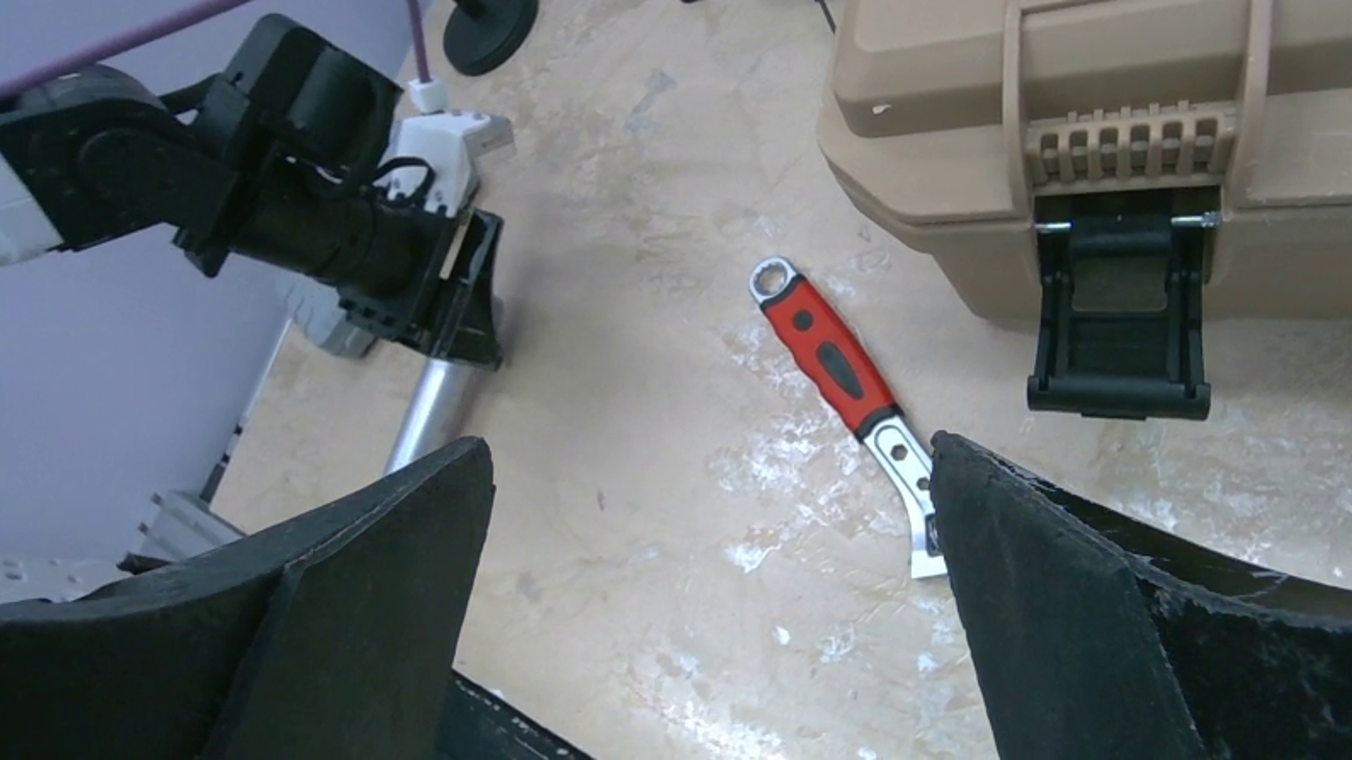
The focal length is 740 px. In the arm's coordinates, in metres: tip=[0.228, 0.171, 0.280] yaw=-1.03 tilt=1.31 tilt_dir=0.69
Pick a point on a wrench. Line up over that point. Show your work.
Wrench: pixel (806, 322)
Where the gripper would land: (966, 627)
Error right in the image ≈ -0.061 m
Error up in the image ≈ 0.171 m
Image right, in the arm's axes = (cos(yaw), sin(yaw)) = (cos(-1.03), sin(-1.03)) = (0.515, -0.857)
Image up, in the arm's axes = (-sin(yaw), cos(yaw)) = (0.857, 0.515)
Move = error right · image right + error up · image up = -0.061 · (0.515, -0.857) + 0.171 · (0.857, 0.515) = (0.115, 0.140) m
New position = tip + move = (0.228, 0.171) + (0.115, 0.140) = (0.343, 0.311) m
Length of the move = √(0.115² + 0.140²) = 0.181 m
Already lined up (within 0.02 m)? 0.181 ≥ 0.02, so no
